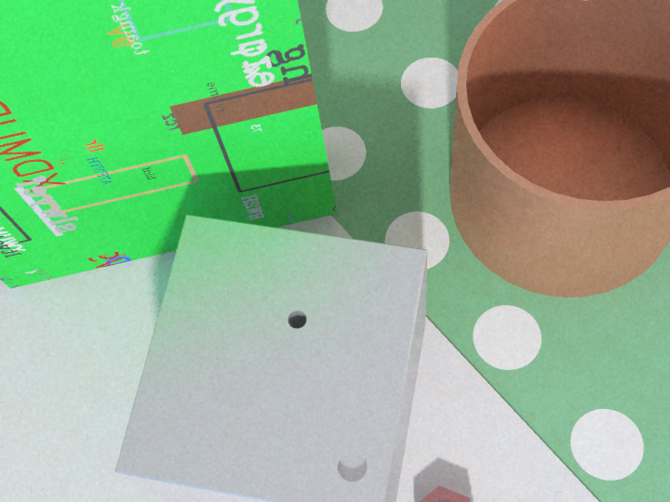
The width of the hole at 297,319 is 6 mm.
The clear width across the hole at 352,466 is 8 mm.
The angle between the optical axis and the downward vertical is 23 degrees.
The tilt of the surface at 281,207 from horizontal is 90 degrees.
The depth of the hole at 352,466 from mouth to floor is 4 mm.
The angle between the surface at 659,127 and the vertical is 0 degrees.
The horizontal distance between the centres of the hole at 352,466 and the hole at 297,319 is 48 mm.
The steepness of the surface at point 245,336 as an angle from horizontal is 0 degrees.
